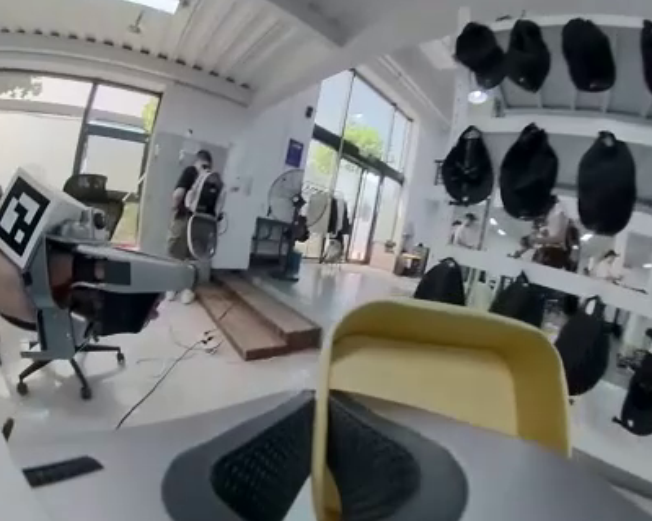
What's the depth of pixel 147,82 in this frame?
222.2 cm
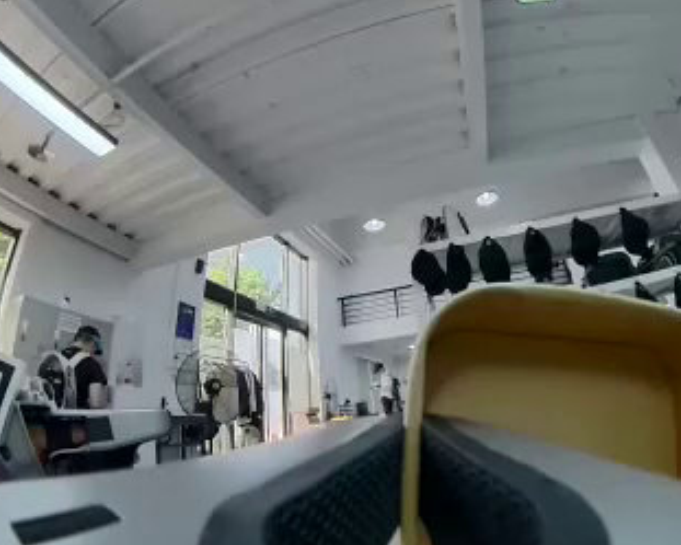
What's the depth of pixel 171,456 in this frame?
328.6 cm
